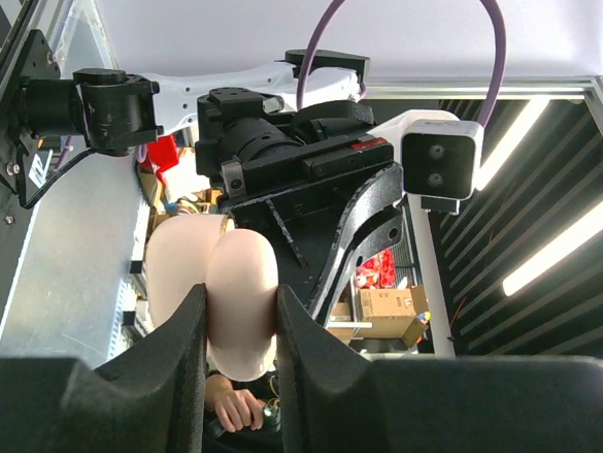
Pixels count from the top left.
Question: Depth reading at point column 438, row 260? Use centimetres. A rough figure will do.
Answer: Around 455 cm.

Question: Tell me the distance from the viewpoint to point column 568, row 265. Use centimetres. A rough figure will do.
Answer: Around 331 cm.

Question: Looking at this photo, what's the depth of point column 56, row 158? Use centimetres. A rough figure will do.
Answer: Around 55 cm.

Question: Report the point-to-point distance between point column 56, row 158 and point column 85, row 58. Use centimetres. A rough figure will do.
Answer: Around 19 cm.

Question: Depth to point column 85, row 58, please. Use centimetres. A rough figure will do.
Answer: Around 65 cm.

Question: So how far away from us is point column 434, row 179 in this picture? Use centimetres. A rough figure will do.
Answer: Around 28 cm.

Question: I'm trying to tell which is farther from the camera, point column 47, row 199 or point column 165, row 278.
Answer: Point column 47, row 199.

